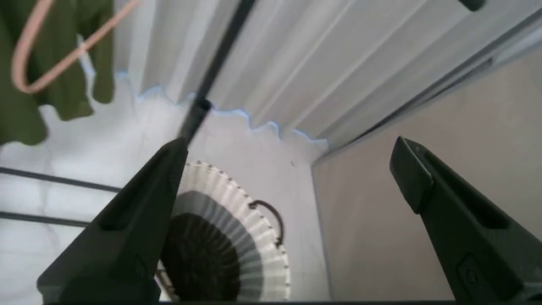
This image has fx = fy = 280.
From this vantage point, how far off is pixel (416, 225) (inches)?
40.6
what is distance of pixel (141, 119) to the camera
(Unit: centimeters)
119.3
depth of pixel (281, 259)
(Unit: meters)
0.748
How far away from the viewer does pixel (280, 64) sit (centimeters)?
117.7
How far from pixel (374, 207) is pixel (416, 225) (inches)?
7.8
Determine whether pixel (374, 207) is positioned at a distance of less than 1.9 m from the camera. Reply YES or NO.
YES
